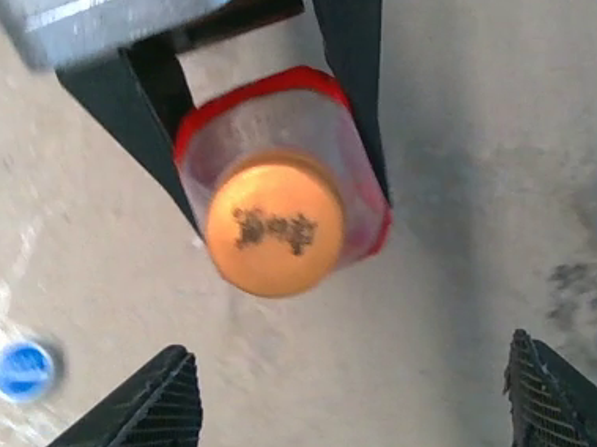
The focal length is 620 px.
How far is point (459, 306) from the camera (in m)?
0.397
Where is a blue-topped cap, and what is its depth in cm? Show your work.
Location: (22, 372)
Opposite edges: (13, 343), (32, 400)
Apparent size = sqrt((32 - 13)^2 + (400 - 343)^2) = 60 px
True size: about 3.0 cm
Distance = focal length * true size / apparent size = 620 * 3.0 / 60 = 31.0 cm
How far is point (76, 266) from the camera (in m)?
0.338
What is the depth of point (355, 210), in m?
0.166
